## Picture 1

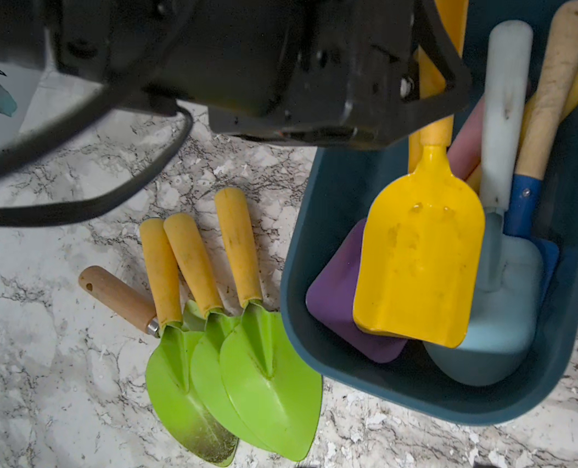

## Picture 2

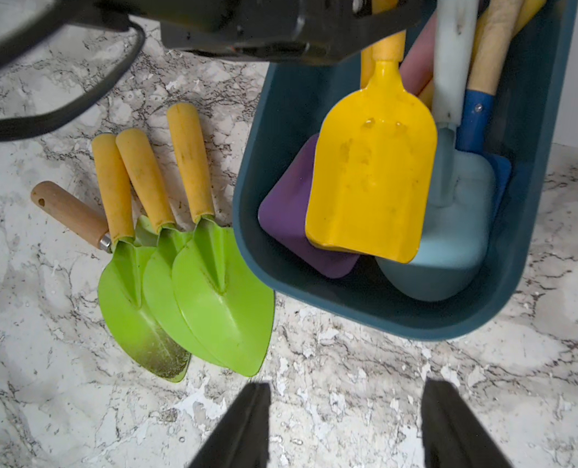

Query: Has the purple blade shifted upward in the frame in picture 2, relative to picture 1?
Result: Yes
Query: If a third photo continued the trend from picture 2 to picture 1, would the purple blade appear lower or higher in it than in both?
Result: Lower
